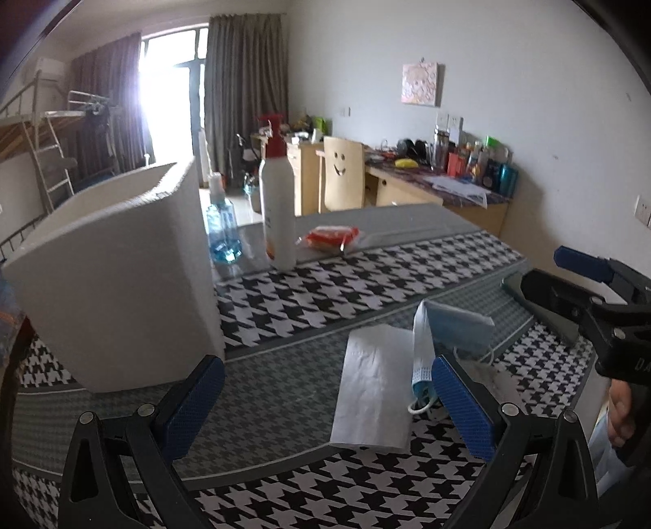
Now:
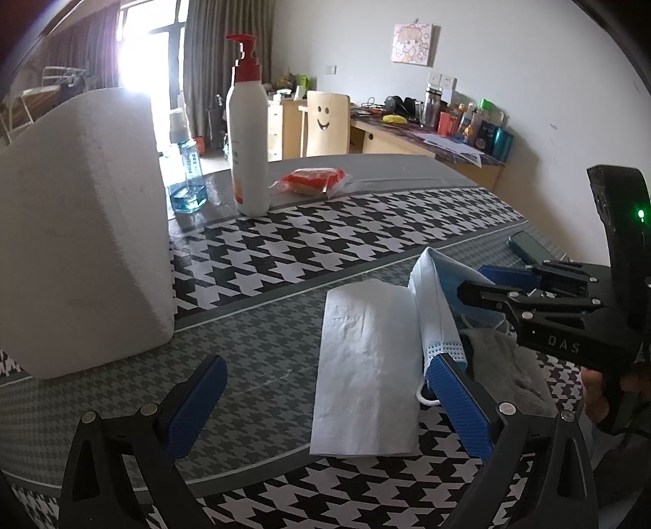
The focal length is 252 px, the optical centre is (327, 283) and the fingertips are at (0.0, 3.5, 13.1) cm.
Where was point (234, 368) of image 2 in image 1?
[272, 389]
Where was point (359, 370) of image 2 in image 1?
[368, 388]
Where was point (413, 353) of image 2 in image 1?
[407, 378]
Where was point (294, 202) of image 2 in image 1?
[316, 258]
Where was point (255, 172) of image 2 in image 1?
[285, 235]
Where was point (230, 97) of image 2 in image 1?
[262, 168]
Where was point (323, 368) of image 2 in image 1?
[343, 386]
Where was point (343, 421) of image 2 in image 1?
[353, 423]
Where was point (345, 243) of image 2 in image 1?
[358, 295]
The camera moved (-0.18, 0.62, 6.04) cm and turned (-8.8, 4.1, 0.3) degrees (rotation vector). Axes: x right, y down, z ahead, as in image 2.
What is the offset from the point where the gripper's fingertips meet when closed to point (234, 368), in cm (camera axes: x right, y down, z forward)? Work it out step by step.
Match in image 1: (272, 389)
Lens distortion: too large to triangulate
Depth: about 14.4 cm
Right of the camera: about -5.8 cm
Down from the camera: about 5.3 cm
Offset = (right, down, depth) - fingertips = (-5.8, 5.3, 14.4) - (0.0, 3.5, 13.1) = (-5.8, 1.8, 1.3) cm
Between the fingers? no
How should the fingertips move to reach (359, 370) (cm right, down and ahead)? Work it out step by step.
Match in image 1: (368, 388)
Lens distortion: too large to triangulate
Depth: about 13.2 cm
Right of the camera: about 1.8 cm
Down from the camera: about 4.8 cm
Offset = (right, down, depth) - fingertips = (1.8, 4.8, 13.2) - (0.0, 3.5, 13.1) = (1.8, 1.3, 0.1) cm
Between the fingers? maybe
